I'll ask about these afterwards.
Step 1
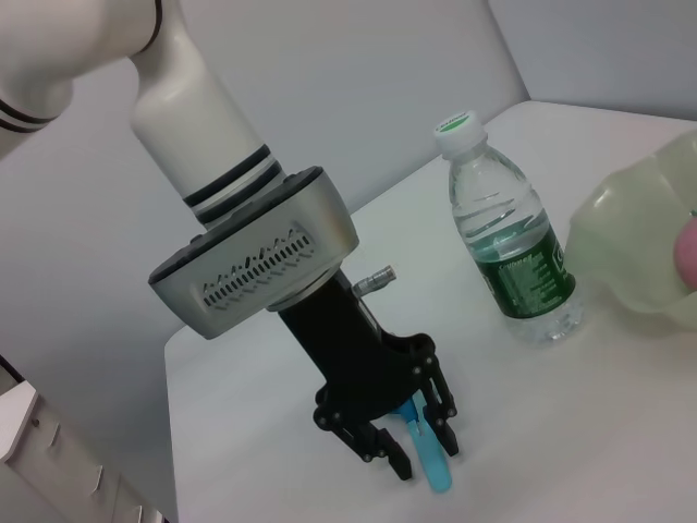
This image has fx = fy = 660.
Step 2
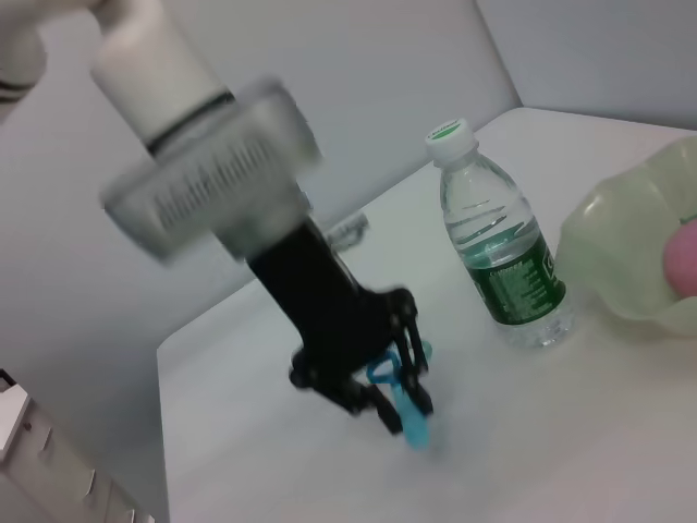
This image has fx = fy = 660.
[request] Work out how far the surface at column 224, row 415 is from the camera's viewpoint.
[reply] 63.7 centimeters or so.
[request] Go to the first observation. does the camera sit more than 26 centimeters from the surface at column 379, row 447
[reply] Yep
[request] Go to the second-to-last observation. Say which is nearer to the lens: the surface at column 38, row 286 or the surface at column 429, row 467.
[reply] That would be the surface at column 429, row 467.
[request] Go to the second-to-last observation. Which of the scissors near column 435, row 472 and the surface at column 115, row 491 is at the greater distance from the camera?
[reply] That would be the surface at column 115, row 491.
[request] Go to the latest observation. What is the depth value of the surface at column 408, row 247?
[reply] About 73.4 centimeters.
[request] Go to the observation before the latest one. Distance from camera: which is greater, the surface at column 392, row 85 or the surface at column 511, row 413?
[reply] The surface at column 392, row 85 is further.
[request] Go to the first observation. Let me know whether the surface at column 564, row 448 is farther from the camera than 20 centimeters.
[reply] Yep
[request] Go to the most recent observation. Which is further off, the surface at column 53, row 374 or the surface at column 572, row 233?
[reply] It would be the surface at column 53, row 374.
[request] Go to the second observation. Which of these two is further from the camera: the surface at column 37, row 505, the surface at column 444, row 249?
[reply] It's the surface at column 37, row 505.
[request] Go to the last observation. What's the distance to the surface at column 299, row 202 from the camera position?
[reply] Depth: 37.4 centimeters.
